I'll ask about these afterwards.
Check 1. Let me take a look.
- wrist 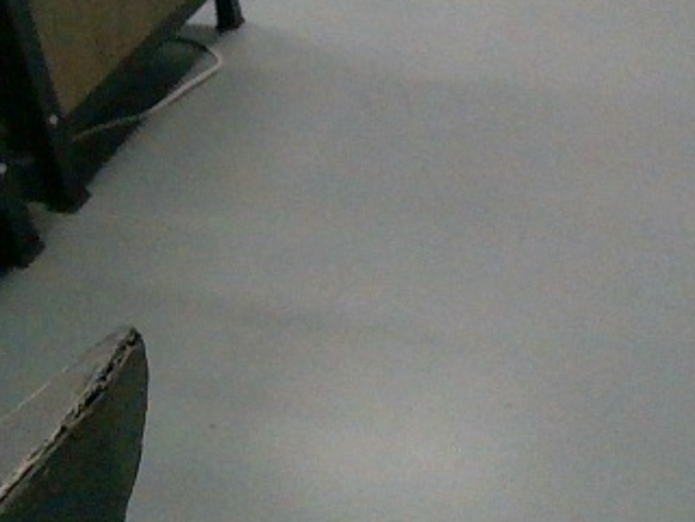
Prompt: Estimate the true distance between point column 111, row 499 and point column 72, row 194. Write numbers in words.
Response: One hundred twenty-one centimetres.

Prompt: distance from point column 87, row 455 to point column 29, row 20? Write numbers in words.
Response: One hundred sixteen centimetres.

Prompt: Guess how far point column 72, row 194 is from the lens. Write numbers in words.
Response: One hundred twenty-five centimetres.

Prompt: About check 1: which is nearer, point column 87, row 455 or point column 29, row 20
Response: Point column 87, row 455.

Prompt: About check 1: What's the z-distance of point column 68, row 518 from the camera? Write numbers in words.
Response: Nine centimetres.

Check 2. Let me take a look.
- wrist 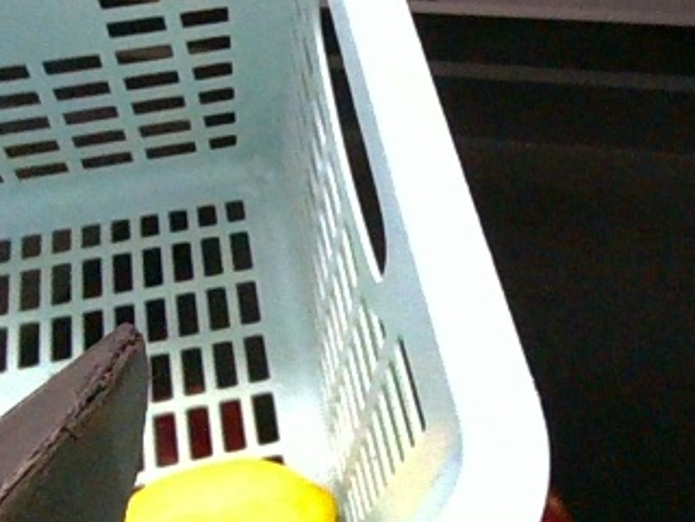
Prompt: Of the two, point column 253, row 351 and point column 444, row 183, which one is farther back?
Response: Point column 253, row 351.

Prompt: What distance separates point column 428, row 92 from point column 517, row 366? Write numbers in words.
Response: Eight centimetres.

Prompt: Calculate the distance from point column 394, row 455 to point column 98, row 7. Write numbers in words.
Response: Twenty-two centimetres.

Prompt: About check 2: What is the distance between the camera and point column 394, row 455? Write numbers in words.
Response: Twenty-four centimetres.

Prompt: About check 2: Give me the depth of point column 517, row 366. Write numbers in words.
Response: Nineteen centimetres.

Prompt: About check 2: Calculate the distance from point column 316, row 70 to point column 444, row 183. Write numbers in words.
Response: Eleven centimetres.

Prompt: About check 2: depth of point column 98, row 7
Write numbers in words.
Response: Thirty-five centimetres.

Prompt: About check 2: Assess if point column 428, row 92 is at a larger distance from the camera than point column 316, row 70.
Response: No.

